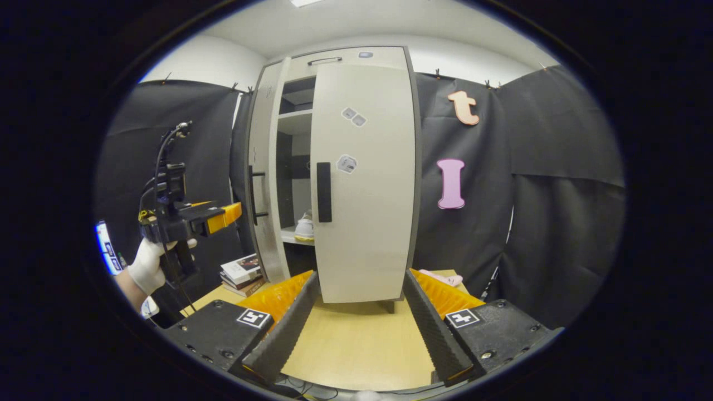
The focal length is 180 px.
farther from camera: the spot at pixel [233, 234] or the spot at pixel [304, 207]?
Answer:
spot at pixel [233, 234]
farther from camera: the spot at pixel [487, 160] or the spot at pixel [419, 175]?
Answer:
spot at pixel [487, 160]
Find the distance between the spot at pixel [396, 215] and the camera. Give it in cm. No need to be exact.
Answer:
44
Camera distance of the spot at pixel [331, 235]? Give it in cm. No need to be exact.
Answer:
44
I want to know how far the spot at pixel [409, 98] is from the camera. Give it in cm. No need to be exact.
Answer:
38
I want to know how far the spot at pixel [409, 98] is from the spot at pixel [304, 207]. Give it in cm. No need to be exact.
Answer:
66
